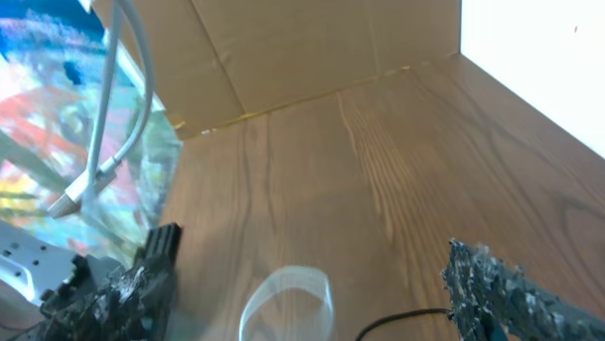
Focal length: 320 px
Camera distance of point <156, 186>? In millimetres, please. Number only.
=> 1071
Quick one: depth of point <551, 142>? In millimetres, please. Number only.
=> 544
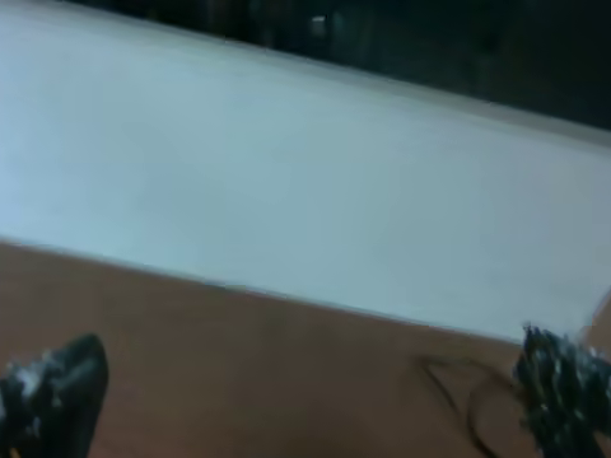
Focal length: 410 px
Camera distance of point <98, 244>? In millimetres, please. Number only.
=> 684
Quick one: depth of point <407, 155>? In millimetres, please. Number only.
=> 609
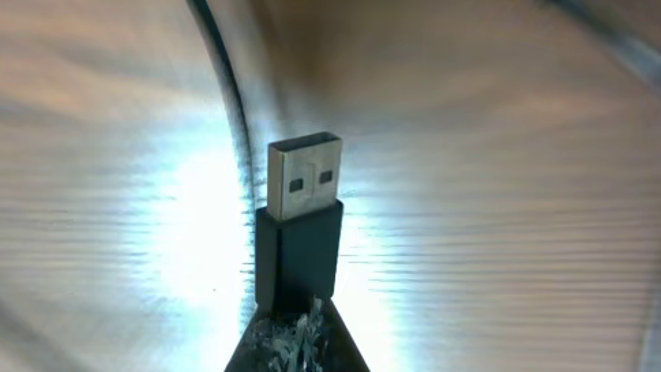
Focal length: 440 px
Camera distance of point <267, 282>? In millimetres, please. Number only.
=> 96
Quick one: depth of point <506, 214>? In millimetres, please. Number only.
=> 151
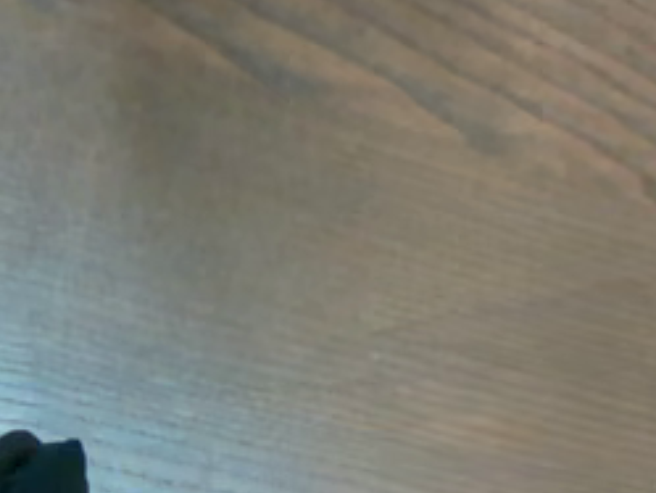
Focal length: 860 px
Camera distance of point <483, 88>? In millimetres, please. Number only.
=> 317
Quick one: depth of point <375, 156>? In millimetres, please. Number only.
=> 308
